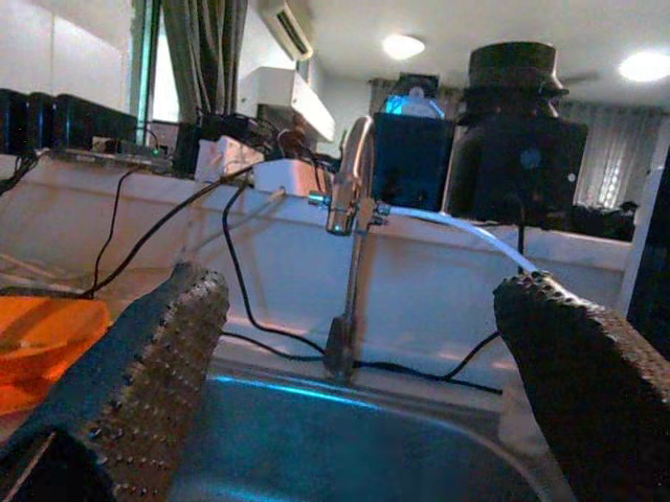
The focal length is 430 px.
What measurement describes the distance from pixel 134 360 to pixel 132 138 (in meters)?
0.891

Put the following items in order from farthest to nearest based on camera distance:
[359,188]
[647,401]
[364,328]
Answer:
1. [364,328]
2. [359,188]
3. [647,401]

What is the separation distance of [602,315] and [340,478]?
1.715 feet

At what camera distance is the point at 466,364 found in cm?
57.2

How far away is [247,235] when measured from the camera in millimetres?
592

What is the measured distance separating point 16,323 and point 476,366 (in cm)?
59.9

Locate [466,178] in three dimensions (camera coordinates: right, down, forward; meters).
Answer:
(0.205, -0.102, 0.636)

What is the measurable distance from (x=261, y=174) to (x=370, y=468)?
0.394 m

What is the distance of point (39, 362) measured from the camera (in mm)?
450

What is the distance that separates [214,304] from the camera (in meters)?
0.093

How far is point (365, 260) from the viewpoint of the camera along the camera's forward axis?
22.43 inches

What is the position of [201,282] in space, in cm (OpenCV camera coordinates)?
(-2.7, 0.8, 8.9)

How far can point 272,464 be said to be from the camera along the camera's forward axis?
1.741ft

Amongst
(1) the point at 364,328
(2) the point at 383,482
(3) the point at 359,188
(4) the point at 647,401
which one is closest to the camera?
(4) the point at 647,401

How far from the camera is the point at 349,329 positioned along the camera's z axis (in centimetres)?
53.9

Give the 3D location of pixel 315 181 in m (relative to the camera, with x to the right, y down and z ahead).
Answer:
(-0.022, -0.092, 0.601)

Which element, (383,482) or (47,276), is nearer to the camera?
(383,482)

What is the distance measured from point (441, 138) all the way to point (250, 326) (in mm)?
403

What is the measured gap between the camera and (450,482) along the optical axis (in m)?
0.477

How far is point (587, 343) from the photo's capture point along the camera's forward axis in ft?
0.236

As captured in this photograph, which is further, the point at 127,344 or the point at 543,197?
the point at 543,197

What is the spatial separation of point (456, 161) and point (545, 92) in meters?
0.175

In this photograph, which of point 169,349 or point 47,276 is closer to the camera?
point 169,349
